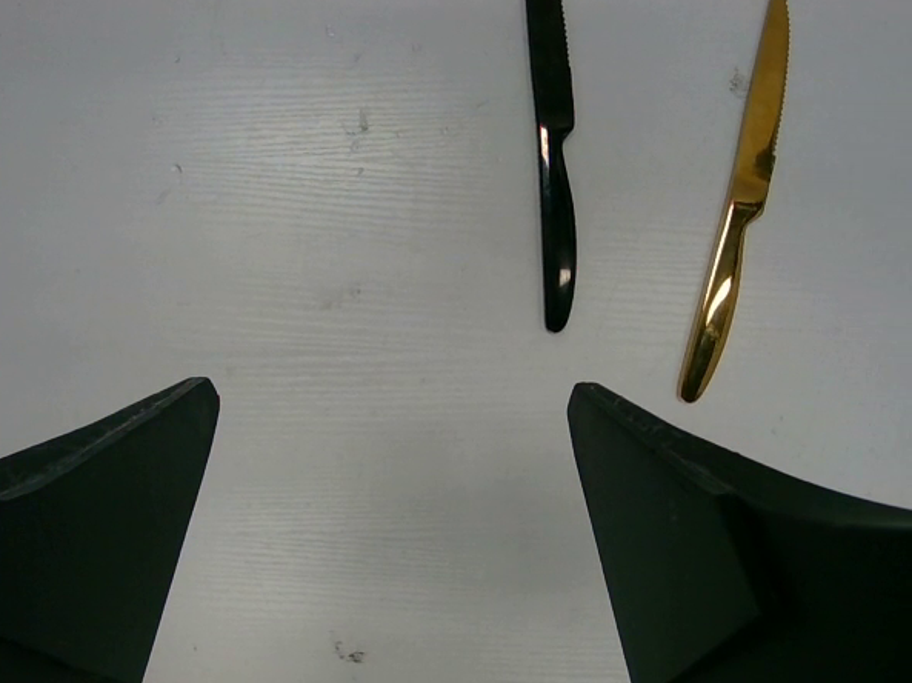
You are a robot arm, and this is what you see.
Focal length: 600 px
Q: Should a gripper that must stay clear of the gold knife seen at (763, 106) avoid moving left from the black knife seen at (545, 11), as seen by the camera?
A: no
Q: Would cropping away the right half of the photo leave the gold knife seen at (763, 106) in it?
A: no
